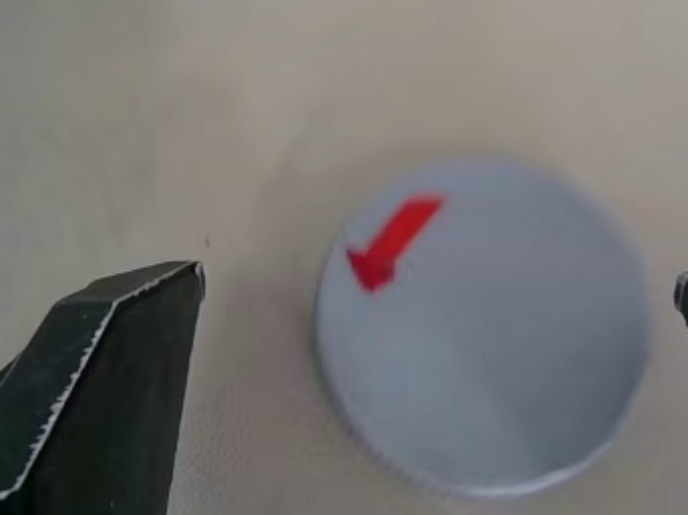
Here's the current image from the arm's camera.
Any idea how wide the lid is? Approximately 0.049 metres.
